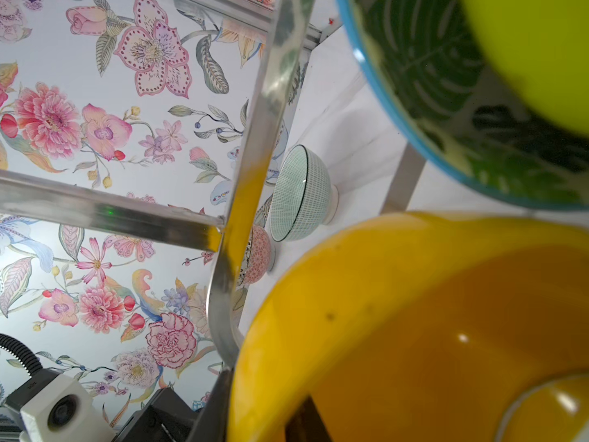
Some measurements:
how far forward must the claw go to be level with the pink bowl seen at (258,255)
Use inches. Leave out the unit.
13.4

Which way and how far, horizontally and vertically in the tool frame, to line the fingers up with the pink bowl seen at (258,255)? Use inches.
0.4 right and 6.6 down

